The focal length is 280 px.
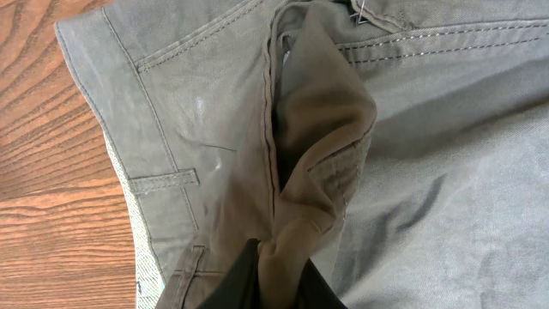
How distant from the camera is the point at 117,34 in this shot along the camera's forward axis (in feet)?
0.53

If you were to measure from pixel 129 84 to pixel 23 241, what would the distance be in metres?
0.18

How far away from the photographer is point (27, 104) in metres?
0.19

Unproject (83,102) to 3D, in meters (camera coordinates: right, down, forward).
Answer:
(-0.127, -0.035, 0.183)

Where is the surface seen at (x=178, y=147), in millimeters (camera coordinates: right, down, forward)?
(-60, -5, 171)

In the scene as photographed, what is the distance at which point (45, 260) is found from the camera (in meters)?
0.23

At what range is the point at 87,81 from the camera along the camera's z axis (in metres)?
0.17

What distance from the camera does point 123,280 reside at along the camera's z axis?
0.22 meters

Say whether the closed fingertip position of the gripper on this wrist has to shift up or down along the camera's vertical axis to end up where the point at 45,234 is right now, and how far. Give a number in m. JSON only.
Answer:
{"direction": "down", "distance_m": 0.031}

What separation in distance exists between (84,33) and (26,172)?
12.3 centimetres

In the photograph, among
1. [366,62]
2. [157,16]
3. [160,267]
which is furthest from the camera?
[160,267]

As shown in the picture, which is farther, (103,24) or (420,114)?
(103,24)

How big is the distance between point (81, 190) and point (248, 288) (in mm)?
199

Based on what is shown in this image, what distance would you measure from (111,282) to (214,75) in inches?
7.66

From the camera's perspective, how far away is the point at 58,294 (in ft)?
0.80

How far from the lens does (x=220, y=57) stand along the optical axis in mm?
150

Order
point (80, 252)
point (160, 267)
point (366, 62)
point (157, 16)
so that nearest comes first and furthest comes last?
1. point (366, 62)
2. point (157, 16)
3. point (160, 267)
4. point (80, 252)

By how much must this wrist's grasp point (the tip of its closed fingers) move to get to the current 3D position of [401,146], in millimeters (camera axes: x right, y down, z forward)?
(63, -38, 41)

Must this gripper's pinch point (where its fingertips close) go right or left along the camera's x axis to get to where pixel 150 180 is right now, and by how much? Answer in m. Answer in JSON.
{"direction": "left", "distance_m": 0.081}

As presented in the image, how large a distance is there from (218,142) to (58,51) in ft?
0.40

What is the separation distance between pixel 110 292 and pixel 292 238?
0.728 feet

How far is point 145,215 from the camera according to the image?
0.633ft

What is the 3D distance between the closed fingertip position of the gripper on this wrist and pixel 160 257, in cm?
13.9

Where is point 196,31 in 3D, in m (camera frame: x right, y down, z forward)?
(-0.043, -0.067, 0.150)

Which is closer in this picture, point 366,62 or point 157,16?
point 366,62

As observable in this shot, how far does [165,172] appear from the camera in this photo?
0.18 metres
